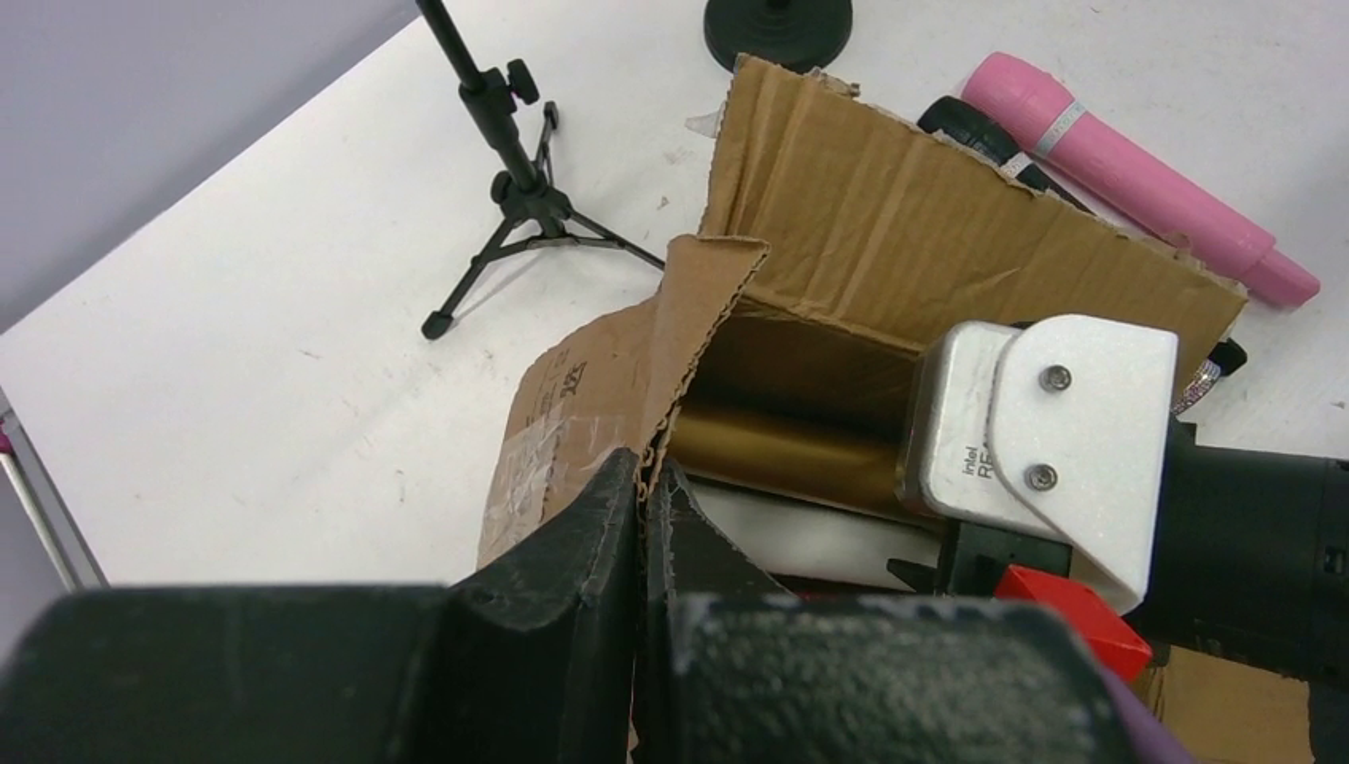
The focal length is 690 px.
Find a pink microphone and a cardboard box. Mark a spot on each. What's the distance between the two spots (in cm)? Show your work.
Pink microphone: at (1014, 91), depth: about 43.4 cm
Cardboard box: at (874, 242), depth: about 20.0 cm
Gap across the image: about 21.7 cm
Depth gap = 43.4 - 20.0 = 23.4 cm
Distance = sqrt(gap across the image^2 + depth gap^2) = sqrt(21.7^2 + 23.4^2) = 31.9 cm
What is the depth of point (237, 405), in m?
0.481
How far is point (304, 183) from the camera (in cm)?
52.9
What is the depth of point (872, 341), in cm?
21.5
